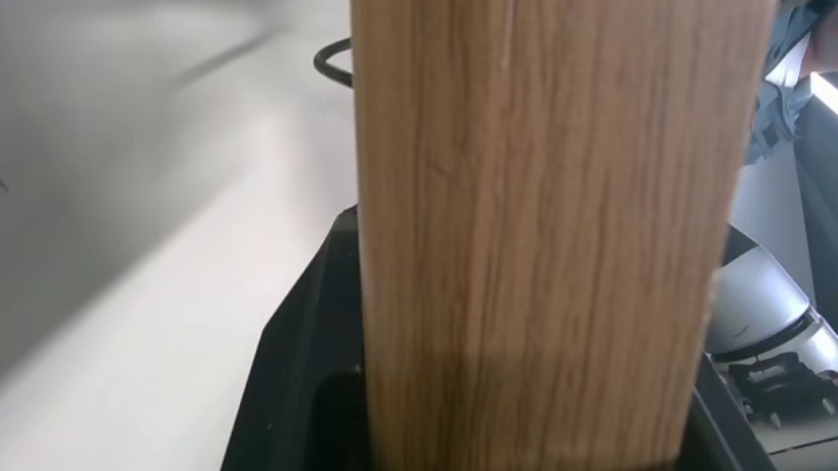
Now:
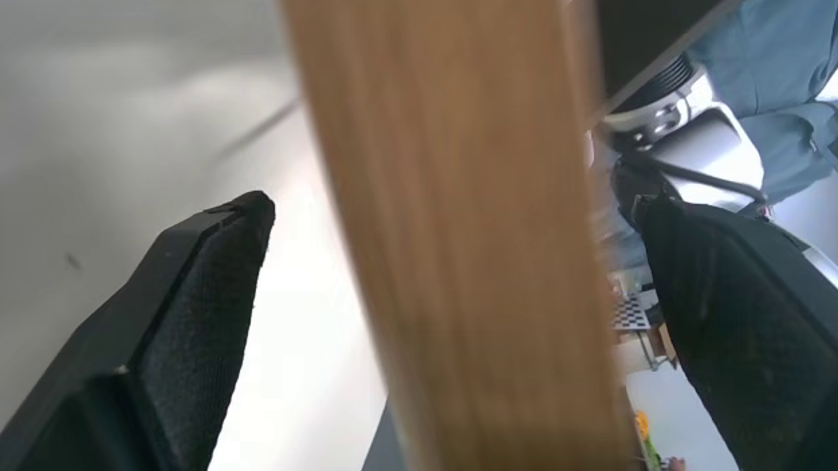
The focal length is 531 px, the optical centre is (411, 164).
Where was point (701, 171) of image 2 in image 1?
hidden
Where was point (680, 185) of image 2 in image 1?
hidden
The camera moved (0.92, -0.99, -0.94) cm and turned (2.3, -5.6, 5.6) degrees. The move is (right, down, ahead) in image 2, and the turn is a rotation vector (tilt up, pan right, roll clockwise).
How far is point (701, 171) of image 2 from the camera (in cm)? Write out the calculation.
In image 1: hidden, so can't triangulate
Estimated depth: about 29.9 cm
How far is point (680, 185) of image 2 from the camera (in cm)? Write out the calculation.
In image 1: hidden, so can't triangulate
Estimated depth: about 30.0 cm
